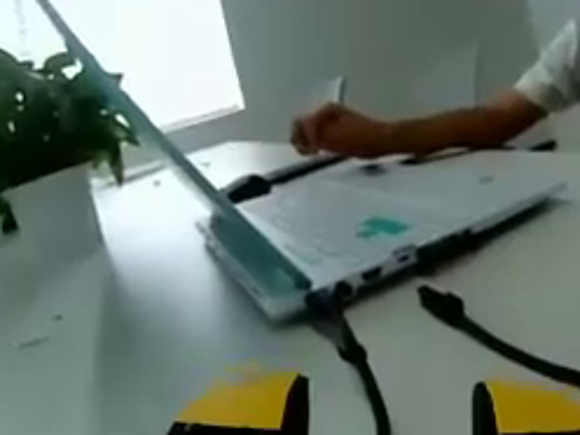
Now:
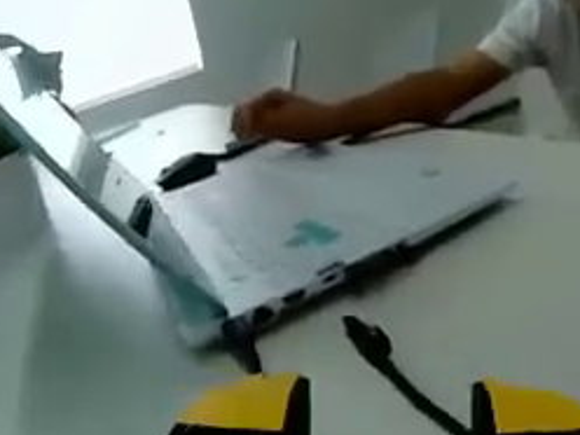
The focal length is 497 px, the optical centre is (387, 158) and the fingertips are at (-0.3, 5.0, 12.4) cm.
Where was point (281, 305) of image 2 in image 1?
[360, 281]
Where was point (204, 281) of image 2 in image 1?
[285, 260]
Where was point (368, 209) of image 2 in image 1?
[431, 207]
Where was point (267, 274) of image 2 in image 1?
[340, 259]
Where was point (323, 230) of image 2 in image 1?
[392, 224]
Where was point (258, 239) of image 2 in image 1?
[327, 234]
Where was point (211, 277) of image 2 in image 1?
[289, 258]
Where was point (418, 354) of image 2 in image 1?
[490, 315]
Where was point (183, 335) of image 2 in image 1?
[265, 308]
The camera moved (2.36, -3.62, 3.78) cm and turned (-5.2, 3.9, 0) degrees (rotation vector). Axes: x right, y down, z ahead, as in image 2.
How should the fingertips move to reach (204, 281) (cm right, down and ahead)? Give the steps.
Same point in image 1: (285, 260)
Lens distortion: too large to triangulate
Depth by eye ≈ 29.2 cm
Right of the camera ≈ -11.5 cm
Down from the camera ≈ 7.8 cm
From the fingertips = (right, down, depth) − fingertips = (-11.5, 7.8, 29.2) − (-0.3, 5.0, 12.4) = (-11.2, 2.8, 16.8) cm
Between the fingers? no
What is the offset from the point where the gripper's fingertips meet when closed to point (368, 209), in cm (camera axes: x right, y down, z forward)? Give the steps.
Same point in image 1: (431, 207)
Lens distortion: small
Without the rotation = (431, 207) rotated by (5.2, -3.9, 0) degrees = (397, 162)
Shift in y = 162 − 209 = -47 px
Pixels from centre = 162 − 158 = 4 px
Depth = (focal length × move down − pixels from centre × move ahead) / shift = (497 × (-3.62) − 4 × 3.78) / (-47) = (-1799.14 − 15.12) / (-47) = -1814.26 / (-47) = 38.6 cm
Right of the camera = (x − centre x) × depth / focal length = (368 − 387) × 38.6 / 497 = -1.5 cm
Down from the camera = (y − centre y) × depth / focal length = (209 − 158) × 38.6 / 497 = 4.0 cm
From the fingertips = (right, down, depth) − fingertips = (-1.5, 4.0, 38.6) − (-0.3, 5.0, 12.4) = (-1.2, -1.0, 26.2) cm
Between the fingers? no
